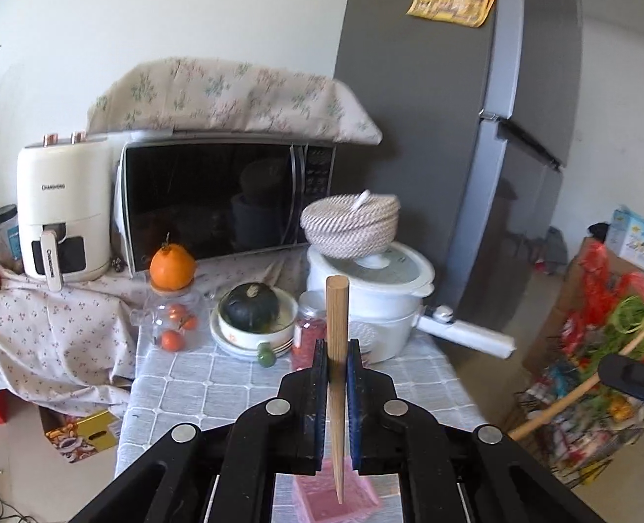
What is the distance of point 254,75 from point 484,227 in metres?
0.56

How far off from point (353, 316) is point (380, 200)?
7.95 inches

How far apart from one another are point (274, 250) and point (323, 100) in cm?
35.9

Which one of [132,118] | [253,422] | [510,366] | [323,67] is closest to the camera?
[253,422]

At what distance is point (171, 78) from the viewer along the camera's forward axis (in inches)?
15.23

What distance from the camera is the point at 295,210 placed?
2.184ft

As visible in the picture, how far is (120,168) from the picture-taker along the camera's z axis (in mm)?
430

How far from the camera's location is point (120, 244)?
563 millimetres

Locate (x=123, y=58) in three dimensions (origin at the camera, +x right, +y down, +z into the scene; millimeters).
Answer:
(-539, -549, 536)

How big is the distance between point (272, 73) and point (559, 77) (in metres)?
0.86

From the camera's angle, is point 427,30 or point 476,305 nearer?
point 427,30

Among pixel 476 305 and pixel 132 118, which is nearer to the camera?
pixel 132 118

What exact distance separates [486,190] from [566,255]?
2.22 m

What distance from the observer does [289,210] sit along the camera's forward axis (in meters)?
0.67

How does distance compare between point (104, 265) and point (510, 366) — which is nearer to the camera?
point (104, 265)

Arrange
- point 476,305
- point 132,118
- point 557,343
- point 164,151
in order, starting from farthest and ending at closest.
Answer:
point 476,305
point 557,343
point 164,151
point 132,118

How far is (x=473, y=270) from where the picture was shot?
636 millimetres

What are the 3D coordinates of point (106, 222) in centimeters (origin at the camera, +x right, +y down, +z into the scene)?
(-46.1, -8.9, 52.3)

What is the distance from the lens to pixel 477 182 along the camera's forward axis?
576mm

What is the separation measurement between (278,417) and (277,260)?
66.4 centimetres

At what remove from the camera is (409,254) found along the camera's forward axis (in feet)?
2.01

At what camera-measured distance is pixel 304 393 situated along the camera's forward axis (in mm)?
88

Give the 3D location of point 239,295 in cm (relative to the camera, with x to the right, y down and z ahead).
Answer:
(-15.0, 6.1, 53.3)
